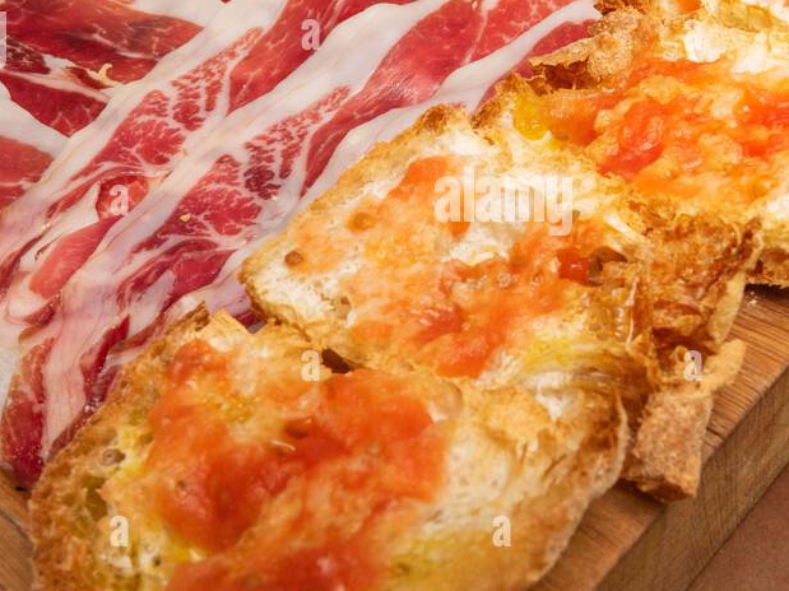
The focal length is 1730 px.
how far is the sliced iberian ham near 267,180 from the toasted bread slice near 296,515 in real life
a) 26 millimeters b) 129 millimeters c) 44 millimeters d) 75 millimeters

b

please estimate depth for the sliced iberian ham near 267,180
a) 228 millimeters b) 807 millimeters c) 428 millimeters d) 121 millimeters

c

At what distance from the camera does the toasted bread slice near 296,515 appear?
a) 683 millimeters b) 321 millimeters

b

